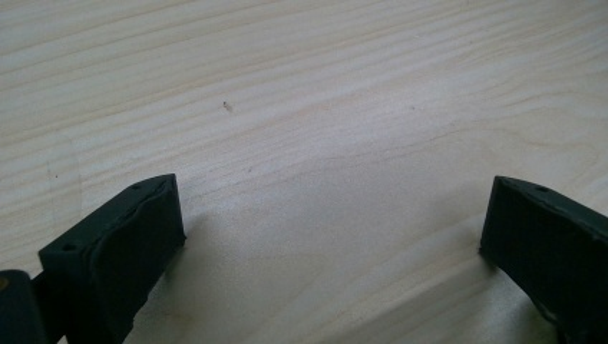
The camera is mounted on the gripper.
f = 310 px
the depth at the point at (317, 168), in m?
Approximately 0.106 metres.
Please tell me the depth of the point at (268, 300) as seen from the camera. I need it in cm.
Looks like 8.7 centimetres.
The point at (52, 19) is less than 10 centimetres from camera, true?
No
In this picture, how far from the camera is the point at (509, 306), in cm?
Its depth is about 8.6 centimetres.
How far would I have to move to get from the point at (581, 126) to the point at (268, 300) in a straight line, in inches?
Looks like 5.0 inches.
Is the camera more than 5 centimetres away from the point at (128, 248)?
Yes
